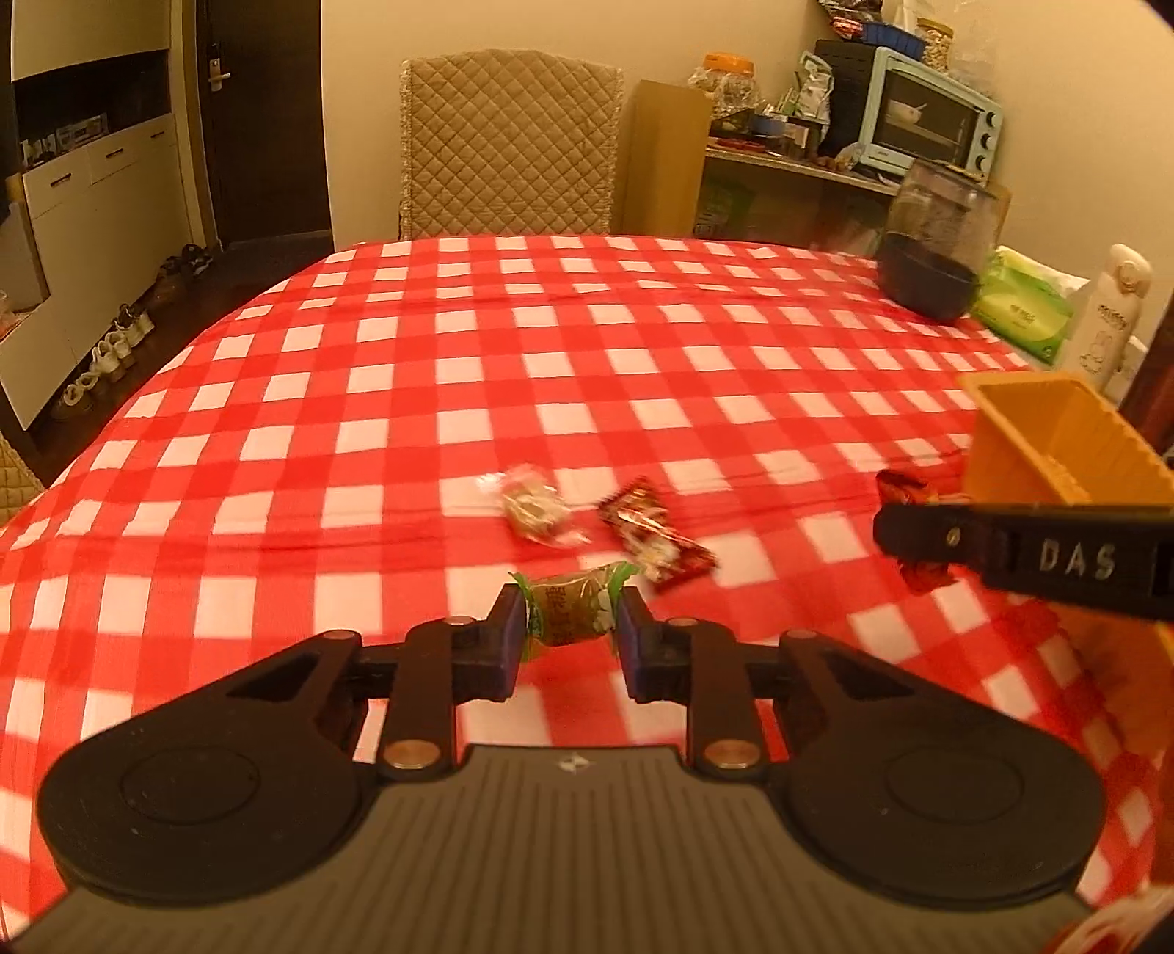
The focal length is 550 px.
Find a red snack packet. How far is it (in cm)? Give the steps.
Position in the image: (657, 544)
Edges: (614, 493), (691, 579)
Size in the image = sqrt((691 - 614)**2 + (579 - 493)**2) = 115 px
True size ~ 5.0 cm
Depth = focal length * true size / size in the image = 550 * 5.0 / 115 = 23.9 cm
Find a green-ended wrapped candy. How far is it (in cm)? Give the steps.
Position in the image: (571, 613)
Edges: (575, 573), (583, 640)
Size in the image = sqrt((583 - 575)**2 + (640 - 573)**2) = 67 px
True size ~ 1.9 cm
Depth = focal length * true size / size in the image = 550 * 1.9 / 67 = 15.6 cm
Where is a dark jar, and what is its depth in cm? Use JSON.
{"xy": [932, 250], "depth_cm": 42.9}
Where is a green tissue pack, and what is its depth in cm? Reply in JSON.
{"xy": [1024, 312], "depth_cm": 46.5}
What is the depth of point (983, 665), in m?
0.187
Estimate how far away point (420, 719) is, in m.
0.068
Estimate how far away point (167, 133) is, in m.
1.741
